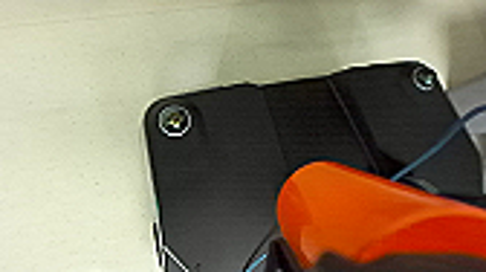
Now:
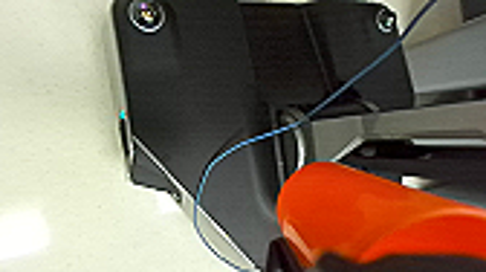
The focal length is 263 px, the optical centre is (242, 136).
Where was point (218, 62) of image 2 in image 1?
[246, 155]
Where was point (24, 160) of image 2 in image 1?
[74, 258]
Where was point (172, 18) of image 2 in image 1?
[198, 120]
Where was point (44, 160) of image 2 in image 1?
[92, 257]
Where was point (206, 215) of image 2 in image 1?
out of view
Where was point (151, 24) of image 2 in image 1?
[180, 129]
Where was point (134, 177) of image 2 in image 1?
out of view
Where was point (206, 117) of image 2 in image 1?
[239, 216]
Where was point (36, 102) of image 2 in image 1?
[85, 200]
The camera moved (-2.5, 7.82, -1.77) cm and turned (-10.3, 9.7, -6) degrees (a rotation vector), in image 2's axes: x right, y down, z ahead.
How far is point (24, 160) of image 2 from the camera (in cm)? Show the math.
Same point in image 1: (74, 258)
Lens distortion: small
With the camera's turn undone = (74, 258) rotated by (10.3, -9.7, 6) degrees = (6, 195)
Shift in y = 195 - 160 = 35 px
Pixels from centre = 195 - 136 = 59 px
Depth = (focal length · move down - pixels from centre · move ahead) / shift = (263 · 7.82 - 59 · (-1.77)) / 35 = (2056.66 - (-104.43)) / 35 = 2161.09 / 35 = 61.7 cm
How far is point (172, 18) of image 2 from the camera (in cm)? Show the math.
Same point in image 1: (198, 120)
Lens distortion: small
With the camera's turn undone = (198, 120) rotated by (10.3, -9.7, 6) degrees = (153, 62)
Shift in y = 62 - 18 = 44 px
Pixels from centre = 62 - 136 = -74 px
Depth = (focal length · move down - pixels from centre · move ahead) / shift = (263 · 7.82 - (-74) · (-1.77)) / 44 = (2056.66 - 130.98) / 44 = 1925.68 / 44 = 43.8 cm
